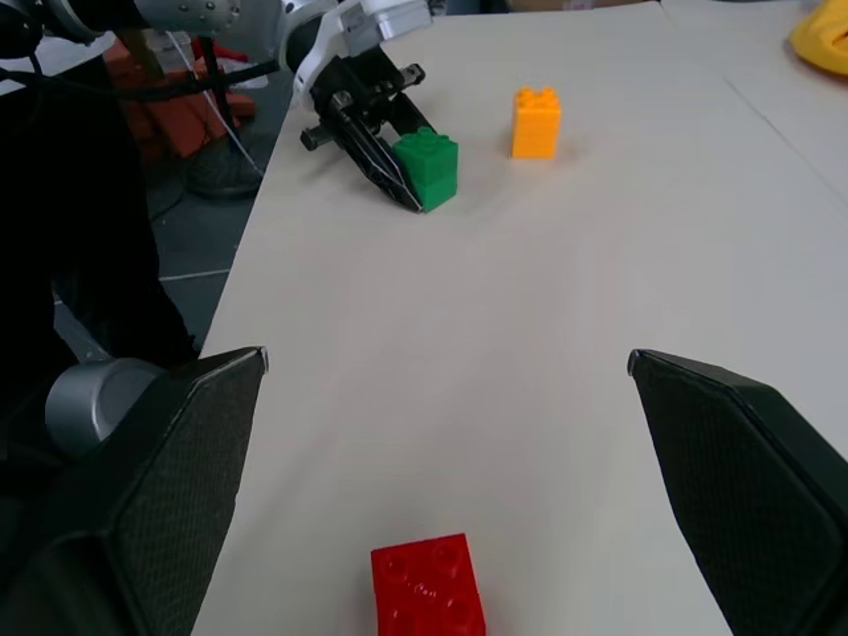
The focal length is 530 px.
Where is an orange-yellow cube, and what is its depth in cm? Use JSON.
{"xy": [534, 122], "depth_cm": 35.8}
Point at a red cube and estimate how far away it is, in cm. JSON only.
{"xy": [427, 583], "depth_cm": 15.1}
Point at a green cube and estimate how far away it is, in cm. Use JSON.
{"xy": [427, 166], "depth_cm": 31.9}
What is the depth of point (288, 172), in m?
0.388
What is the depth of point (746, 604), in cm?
6.7
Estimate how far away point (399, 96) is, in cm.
36.6
